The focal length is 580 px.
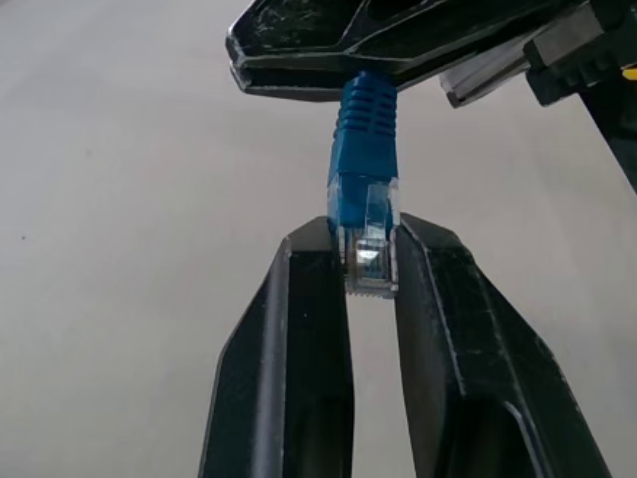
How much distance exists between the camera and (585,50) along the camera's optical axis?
0.11 m

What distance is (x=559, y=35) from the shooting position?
0.11 meters

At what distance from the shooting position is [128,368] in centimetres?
18.5

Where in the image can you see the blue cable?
[362, 138]

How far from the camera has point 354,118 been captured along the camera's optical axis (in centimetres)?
9.7

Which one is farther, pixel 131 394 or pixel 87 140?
pixel 87 140

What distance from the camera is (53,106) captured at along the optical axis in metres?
0.29

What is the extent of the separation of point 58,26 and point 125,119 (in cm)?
11.8

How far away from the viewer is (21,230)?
22.4 centimetres

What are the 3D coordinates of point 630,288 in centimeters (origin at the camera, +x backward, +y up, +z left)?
(-25.3, -2.2, -13.7)

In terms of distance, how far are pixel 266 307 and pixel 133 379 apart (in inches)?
4.98

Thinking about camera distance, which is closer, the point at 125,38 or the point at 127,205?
the point at 127,205

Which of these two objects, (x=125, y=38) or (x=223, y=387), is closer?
(x=223, y=387)

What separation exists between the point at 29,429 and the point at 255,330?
129 mm

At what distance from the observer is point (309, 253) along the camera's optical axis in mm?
82

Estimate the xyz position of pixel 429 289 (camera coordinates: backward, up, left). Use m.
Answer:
(-0.073, -0.006, -0.014)

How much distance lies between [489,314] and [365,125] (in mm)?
41

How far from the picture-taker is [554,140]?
33.9 centimetres
